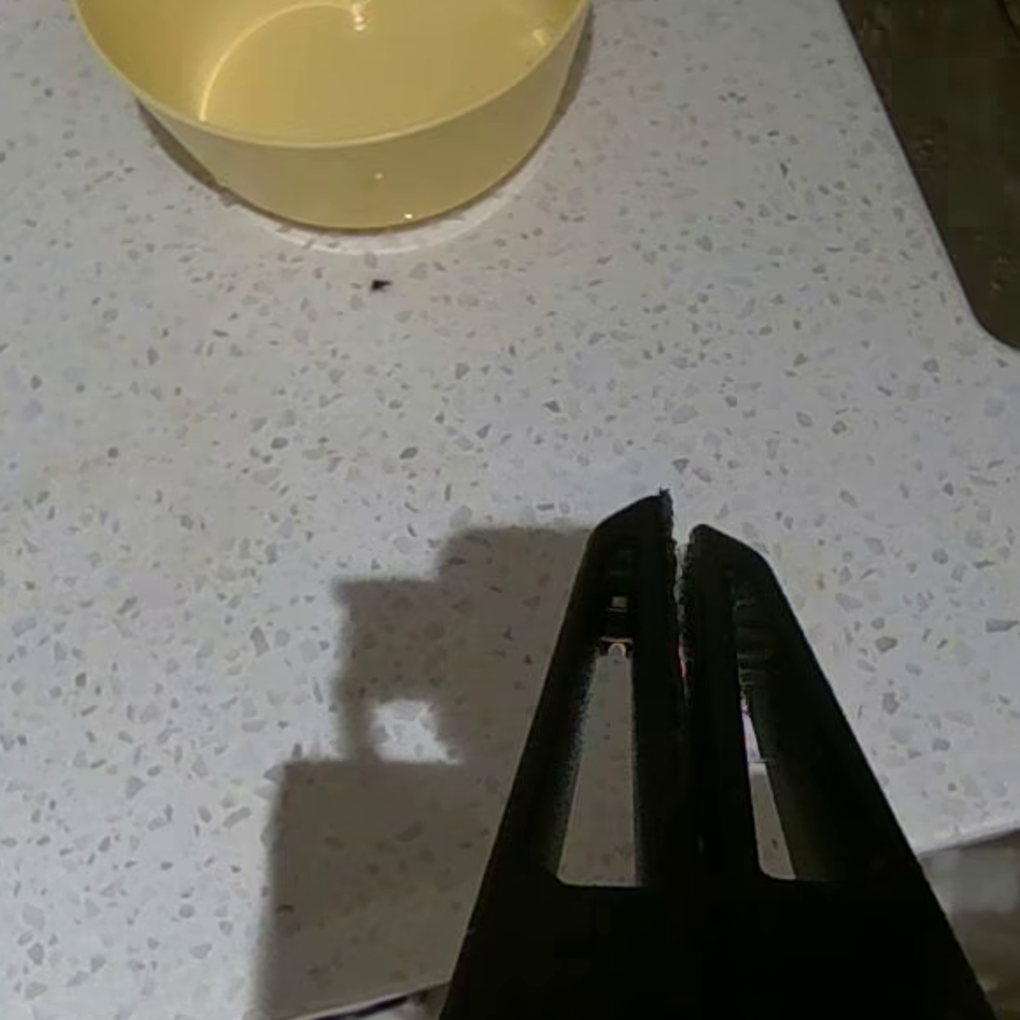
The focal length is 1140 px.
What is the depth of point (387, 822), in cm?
23.7
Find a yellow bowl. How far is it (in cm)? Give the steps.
Position in the image: (347, 71)
Edges: (131, 87), (563, 87)
Span in the image = 563 − 131 = 432 px
Actual span ≈ 10.2 cm
Depth = focal length × actual span ÷ span in the image = 1140 × 10.2 ÷ 432 = 26.9 cm
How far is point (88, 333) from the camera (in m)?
0.28
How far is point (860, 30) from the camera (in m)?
0.29
